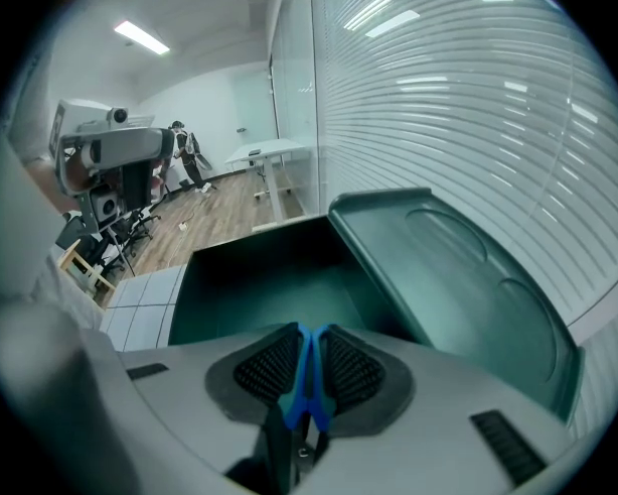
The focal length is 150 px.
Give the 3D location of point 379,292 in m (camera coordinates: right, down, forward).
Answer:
(0.044, 0.028, 0.087)

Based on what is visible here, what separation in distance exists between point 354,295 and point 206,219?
2329mm

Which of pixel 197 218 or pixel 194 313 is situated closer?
pixel 194 313

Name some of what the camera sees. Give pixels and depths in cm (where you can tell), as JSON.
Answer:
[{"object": "container", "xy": [259, 282], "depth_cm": 15.8}, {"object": "scissors", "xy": [300, 398]}]

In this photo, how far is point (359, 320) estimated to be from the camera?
12.3cm

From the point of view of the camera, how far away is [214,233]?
5.315 feet

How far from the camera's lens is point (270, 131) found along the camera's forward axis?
2831 millimetres

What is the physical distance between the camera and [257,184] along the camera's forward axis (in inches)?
100.76

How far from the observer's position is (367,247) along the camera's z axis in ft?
0.34

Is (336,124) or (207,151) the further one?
(207,151)

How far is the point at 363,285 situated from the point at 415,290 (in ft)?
0.12

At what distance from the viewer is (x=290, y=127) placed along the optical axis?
4.604ft

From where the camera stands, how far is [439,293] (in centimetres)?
7.0

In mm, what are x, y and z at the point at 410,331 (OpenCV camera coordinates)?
(52, 44, 64)

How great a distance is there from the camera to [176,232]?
173.6 cm

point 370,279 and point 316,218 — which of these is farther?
point 316,218

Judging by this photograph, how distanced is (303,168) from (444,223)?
139.1cm

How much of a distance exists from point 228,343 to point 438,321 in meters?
0.11
